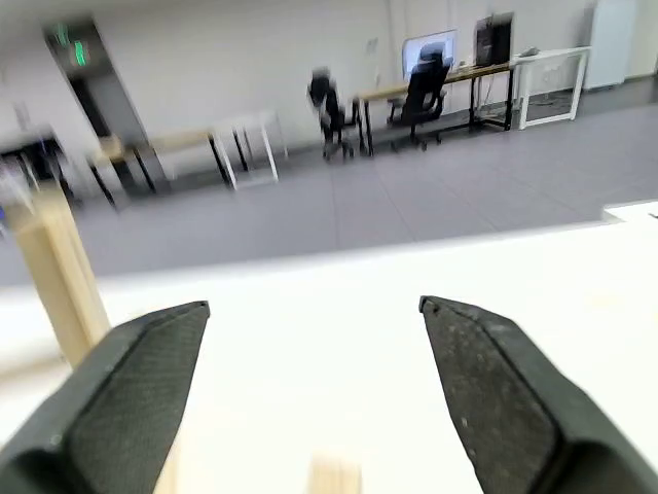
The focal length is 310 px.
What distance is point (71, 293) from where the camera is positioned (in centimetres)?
24.7

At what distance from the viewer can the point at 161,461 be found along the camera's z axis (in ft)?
0.238

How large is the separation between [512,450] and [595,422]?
15mm

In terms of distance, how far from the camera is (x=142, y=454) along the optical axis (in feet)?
0.211

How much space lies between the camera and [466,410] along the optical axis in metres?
0.075

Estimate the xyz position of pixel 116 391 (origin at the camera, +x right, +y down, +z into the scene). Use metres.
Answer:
(-0.039, 0.022, 0.058)

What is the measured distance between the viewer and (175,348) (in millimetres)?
80

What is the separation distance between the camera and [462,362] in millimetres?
76

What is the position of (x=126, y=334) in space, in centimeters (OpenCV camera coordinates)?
(-4.3, 1.4, 6.8)

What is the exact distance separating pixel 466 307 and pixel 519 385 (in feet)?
0.087

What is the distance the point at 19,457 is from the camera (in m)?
0.044

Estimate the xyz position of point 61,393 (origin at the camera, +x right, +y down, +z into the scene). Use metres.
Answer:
(-0.047, 0.022, 0.055)

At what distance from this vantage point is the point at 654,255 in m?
0.368

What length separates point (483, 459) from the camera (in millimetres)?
67

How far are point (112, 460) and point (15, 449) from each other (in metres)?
0.016

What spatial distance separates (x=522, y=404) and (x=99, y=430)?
75mm
